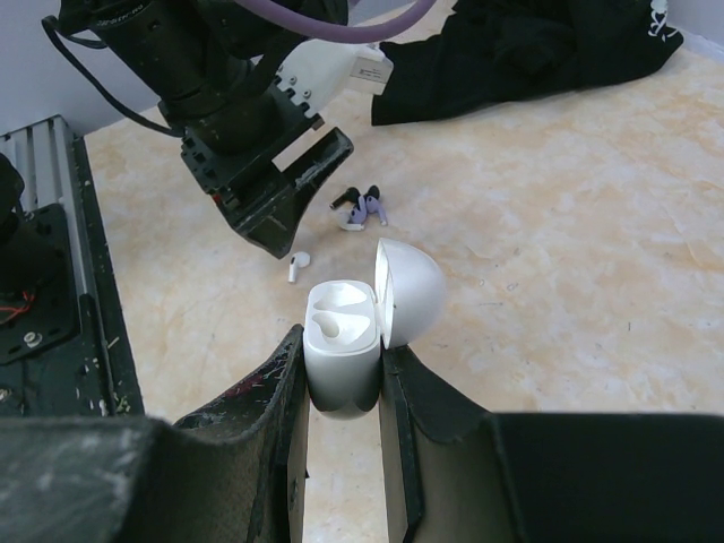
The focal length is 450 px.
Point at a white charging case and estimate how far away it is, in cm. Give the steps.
Pixel: (351, 319)
Opposite edges: (310, 392), (415, 248)
Size in the image = sqrt((415 - 310)^2 + (392 - 248)^2) = 178 px
Real size: about 4.9 cm
Depth = focal length * real size / size in the image = 450 * 4.9 / 178 = 12.4 cm
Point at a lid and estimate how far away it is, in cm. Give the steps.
Pixel: (408, 277)
Opposite edges: (410, 246), (410, 342)
Size in the image = 342 - 246 = 96 px
Real size: about 2.7 cm
Depth = focal length * real size / size in the image = 450 * 2.7 / 96 = 12.7 cm
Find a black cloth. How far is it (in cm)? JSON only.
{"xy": [499, 51], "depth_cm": 46.7}
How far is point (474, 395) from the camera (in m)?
0.324
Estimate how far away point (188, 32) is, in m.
0.222
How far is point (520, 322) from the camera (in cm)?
35.2
